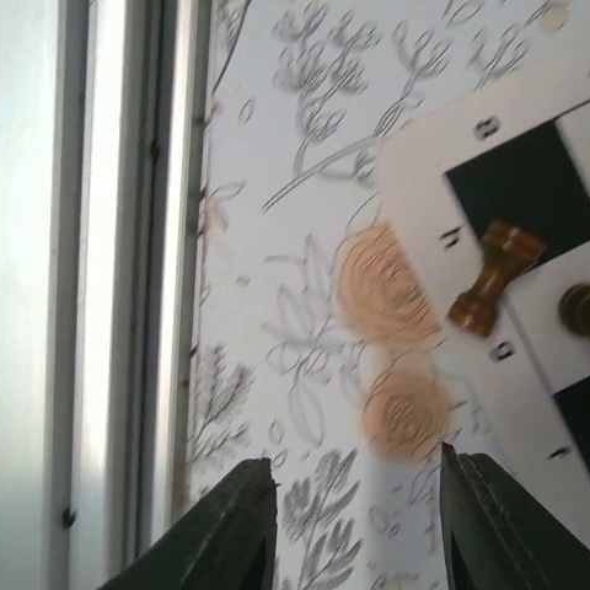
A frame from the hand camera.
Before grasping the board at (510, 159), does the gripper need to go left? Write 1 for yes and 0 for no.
0

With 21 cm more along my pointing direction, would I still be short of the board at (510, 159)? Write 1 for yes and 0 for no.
0

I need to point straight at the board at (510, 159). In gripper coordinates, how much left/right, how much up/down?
4.0 cm right / 4.3 cm up

